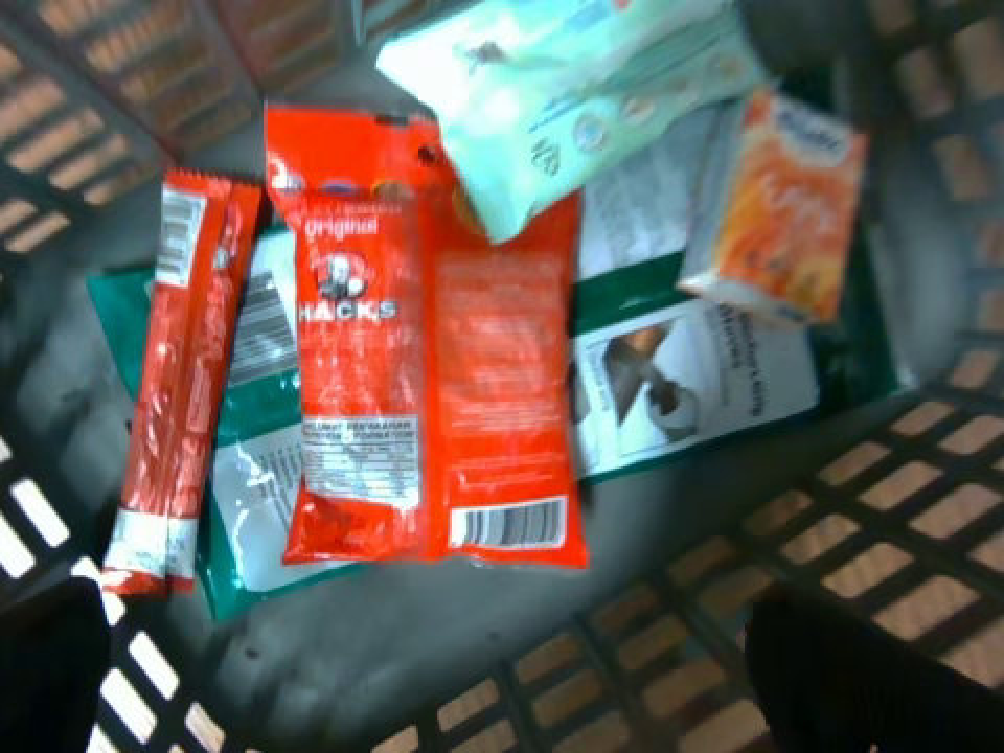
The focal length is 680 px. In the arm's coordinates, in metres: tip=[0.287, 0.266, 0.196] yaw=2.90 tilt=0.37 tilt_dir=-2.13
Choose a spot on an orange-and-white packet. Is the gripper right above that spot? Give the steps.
Orange-and-white packet: at (212, 206)
Spot straight below the gripper: (371, 434)
Error right in the image: about -0.055 m
Error up in the image: about 0.077 m
Image right, in the arm's axes = (cos(yaw), sin(yaw)) = (cos(2.90), sin(2.90)) = (-0.971, 0.239)
Image up, in the arm's axes = (-sin(yaw), cos(yaw)) = (-0.239, -0.971)
Move = error right * image right + error up * image up = -0.055 * (-0.971, 0.239) + 0.077 * (-0.239, -0.971) = (0.035, -0.088) m
Goal = tip + move = (0.287, 0.266) + (0.035, -0.088) = (0.322, 0.178) m
Distance to move = sqrt(0.035^2 + (-0.088)^2) = 0.095 m
Lined up (within 0.02 m)? 0.095 >= 0.02, so no
